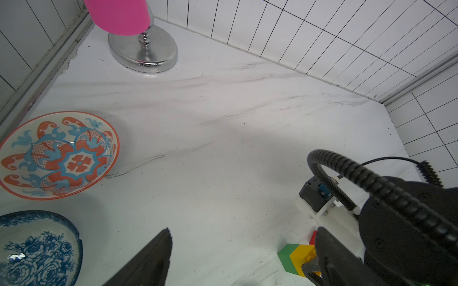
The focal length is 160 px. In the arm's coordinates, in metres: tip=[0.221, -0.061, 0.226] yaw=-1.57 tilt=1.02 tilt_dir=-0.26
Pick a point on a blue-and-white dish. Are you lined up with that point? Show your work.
Blue-and-white dish: pixel (46, 250)
Spot straight below the gripper: (189, 236)
Gap right in the picture: about -0.175 m
Gap up in the picture: about -0.013 m
Picture right, in the arm's axes = (cos(yaw), sin(yaw)) = (cos(-1.57), sin(-1.57)) = (0.001, -1.000)
Picture up, in the arm's axes = (-sin(yaw), cos(yaw)) = (1.000, 0.001)
Move = gap right * picture right + gap up * picture up = -0.175 * (0.001, -1.000) + (-0.013) * (1.000, 0.001) = (-0.013, 0.175) m
New position = tip + move = (0.221, -0.061) + (-0.013, 0.175) = (0.208, 0.114) m
Distance to move = sqrt((-0.013)^2 + 0.175^2) = 0.175 m
Lined up (within 0.02 m)? 0.175 >= 0.02, so no
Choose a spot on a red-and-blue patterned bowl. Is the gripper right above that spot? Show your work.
Red-and-blue patterned bowl: pixel (59, 152)
Spot straight below the gripper: (189, 236)
Gap right in the picture: about -0.207 m
Gap up in the picture: about 0.107 m
Picture right, in the arm's axes = (cos(yaw), sin(yaw)) = (cos(-1.57), sin(-1.57)) = (0.001, -1.000)
Picture up, in the arm's axes = (-sin(yaw), cos(yaw)) = (1.000, 0.001)
Move = gap right * picture right + gap up * picture up = -0.207 * (0.001, -1.000) + 0.107 * (1.000, 0.001) = (0.107, 0.207) m
New position = tip + move = (0.221, -0.061) + (0.107, 0.207) = (0.328, 0.146) m
Distance to move = sqrt(0.107^2 + 0.207^2) = 0.233 m
Lined up (within 0.02 m)? 0.233 >= 0.02, so no
